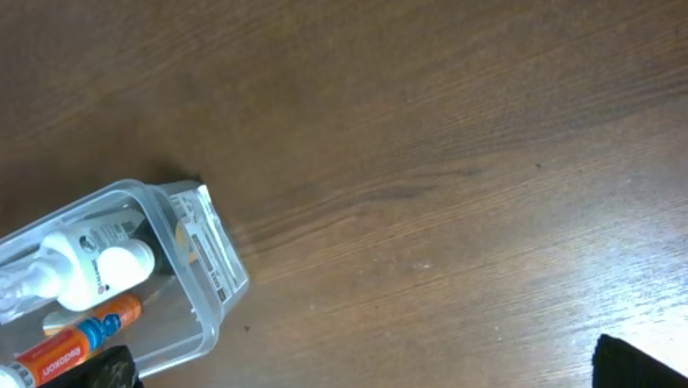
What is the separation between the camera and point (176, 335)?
1.394ft

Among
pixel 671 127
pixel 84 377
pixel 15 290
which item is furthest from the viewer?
pixel 671 127

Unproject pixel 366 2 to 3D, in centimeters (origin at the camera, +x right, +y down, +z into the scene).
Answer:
(1.7, -14.7, 34.3)

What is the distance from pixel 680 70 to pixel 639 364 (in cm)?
32.5

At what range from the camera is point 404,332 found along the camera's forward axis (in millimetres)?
384

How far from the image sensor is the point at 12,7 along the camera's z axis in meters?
0.396

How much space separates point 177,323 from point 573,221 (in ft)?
1.201

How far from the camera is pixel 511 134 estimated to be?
1.119ft

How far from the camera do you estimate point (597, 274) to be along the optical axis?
0.348m

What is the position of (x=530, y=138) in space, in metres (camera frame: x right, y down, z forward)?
(0.144, -0.043, 0.339)

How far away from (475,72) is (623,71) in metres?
0.105

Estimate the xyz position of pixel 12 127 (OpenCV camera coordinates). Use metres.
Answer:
(-0.312, -0.063, 0.416)

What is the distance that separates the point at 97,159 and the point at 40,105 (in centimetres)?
7.3

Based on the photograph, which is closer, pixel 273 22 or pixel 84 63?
pixel 273 22

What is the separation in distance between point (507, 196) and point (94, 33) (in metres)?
0.377

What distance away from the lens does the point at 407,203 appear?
0.364m

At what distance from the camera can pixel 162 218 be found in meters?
0.295

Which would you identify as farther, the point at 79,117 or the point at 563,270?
the point at 79,117

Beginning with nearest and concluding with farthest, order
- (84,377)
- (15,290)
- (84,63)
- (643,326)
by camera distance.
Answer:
(84,377) < (15,290) < (643,326) < (84,63)

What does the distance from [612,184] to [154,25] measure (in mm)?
391

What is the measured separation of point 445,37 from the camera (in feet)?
1.107

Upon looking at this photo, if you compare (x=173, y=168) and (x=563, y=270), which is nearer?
(x=563, y=270)

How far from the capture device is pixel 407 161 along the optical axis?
0.358 meters
